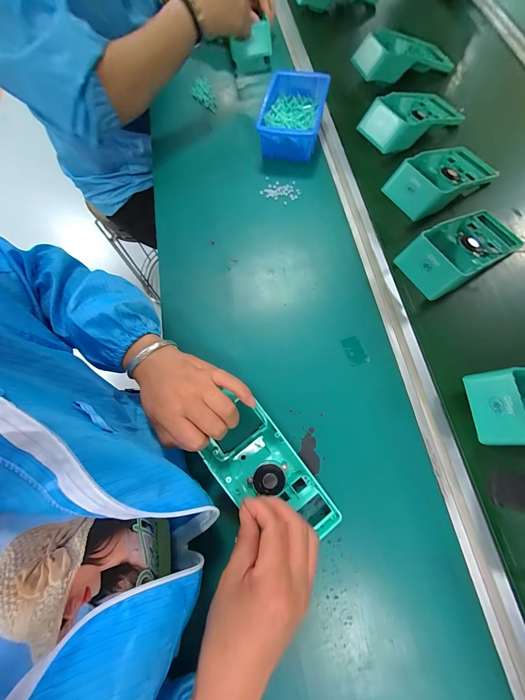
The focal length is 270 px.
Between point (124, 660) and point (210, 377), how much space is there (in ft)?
0.66

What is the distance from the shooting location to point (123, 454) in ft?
0.71

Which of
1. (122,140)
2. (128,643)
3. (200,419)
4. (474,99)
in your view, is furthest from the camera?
(474,99)

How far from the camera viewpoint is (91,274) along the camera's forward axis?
339mm

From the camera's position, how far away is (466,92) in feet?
2.57

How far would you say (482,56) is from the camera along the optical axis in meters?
0.71

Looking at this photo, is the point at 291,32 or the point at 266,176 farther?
the point at 291,32

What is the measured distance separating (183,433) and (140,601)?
0.390ft

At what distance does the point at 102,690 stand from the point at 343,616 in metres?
0.22

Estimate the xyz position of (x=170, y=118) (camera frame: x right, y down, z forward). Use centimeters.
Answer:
(-17.0, -42.9, 50.7)

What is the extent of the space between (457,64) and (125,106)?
0.87m

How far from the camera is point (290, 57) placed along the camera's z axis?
0.64 meters

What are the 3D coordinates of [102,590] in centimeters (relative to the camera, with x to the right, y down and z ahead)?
(-11.2, 16.8, 19.1)

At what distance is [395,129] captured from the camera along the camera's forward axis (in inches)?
17.01

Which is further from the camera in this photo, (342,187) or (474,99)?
(474,99)

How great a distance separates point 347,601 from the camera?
277mm

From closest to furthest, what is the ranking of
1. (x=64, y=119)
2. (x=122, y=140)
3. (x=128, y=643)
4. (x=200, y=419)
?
1. (x=128, y=643)
2. (x=200, y=419)
3. (x=64, y=119)
4. (x=122, y=140)

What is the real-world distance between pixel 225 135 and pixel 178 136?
0.338 feet

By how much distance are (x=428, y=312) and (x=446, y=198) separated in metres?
0.16

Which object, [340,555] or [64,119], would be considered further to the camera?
[64,119]

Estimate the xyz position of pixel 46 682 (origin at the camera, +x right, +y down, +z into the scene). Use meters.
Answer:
(-0.120, 0.184, 0.152)

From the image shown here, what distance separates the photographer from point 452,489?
1.003 ft

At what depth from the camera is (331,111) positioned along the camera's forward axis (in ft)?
1.74
